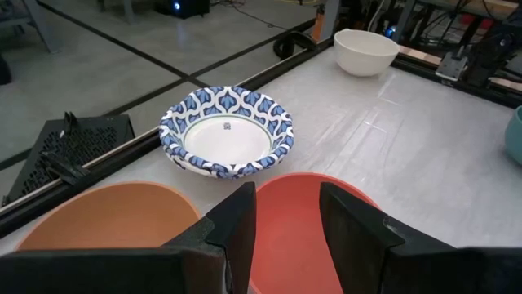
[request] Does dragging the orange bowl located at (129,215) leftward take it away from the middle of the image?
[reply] yes
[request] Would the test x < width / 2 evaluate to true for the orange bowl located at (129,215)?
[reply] yes
